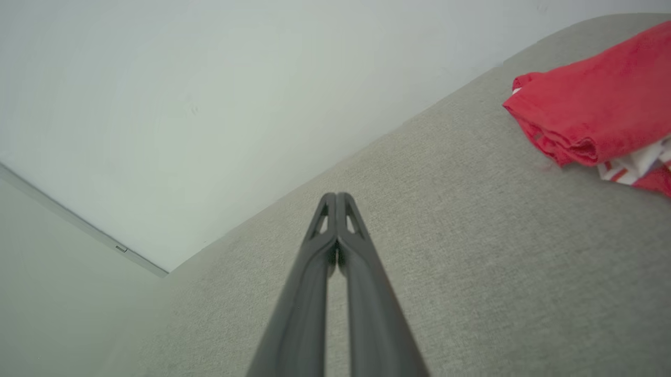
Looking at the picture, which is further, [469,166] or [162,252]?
[162,252]

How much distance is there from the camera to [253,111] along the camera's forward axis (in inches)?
25.28

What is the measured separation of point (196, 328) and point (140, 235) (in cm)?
76.2

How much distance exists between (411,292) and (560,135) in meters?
0.16

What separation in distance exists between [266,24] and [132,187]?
65.2 cm

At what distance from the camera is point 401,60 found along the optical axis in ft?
1.85

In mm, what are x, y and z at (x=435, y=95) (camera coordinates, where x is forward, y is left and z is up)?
(602, -237, 210)

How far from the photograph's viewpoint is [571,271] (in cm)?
14.9

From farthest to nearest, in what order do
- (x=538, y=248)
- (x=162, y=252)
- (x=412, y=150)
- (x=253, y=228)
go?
(x=162, y=252) > (x=253, y=228) > (x=412, y=150) > (x=538, y=248)

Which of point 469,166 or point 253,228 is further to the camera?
point 253,228

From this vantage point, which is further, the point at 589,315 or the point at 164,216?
the point at 164,216

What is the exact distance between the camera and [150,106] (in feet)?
2.12

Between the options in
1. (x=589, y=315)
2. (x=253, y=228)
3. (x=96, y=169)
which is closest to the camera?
(x=589, y=315)

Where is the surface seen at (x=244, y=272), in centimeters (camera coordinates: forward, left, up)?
(38.5, 13.5, -13.2)

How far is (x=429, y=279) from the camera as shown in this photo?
200mm

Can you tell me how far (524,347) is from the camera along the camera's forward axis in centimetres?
14.0

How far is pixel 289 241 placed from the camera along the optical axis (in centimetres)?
36.7

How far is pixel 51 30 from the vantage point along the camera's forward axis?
1.789ft

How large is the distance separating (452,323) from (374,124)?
21.17 inches

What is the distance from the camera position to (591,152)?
0.518 ft

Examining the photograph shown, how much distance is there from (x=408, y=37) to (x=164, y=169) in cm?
73.8

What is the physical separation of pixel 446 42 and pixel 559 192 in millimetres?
474

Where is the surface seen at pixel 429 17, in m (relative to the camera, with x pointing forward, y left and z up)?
(0.516, -0.193, 0.340)
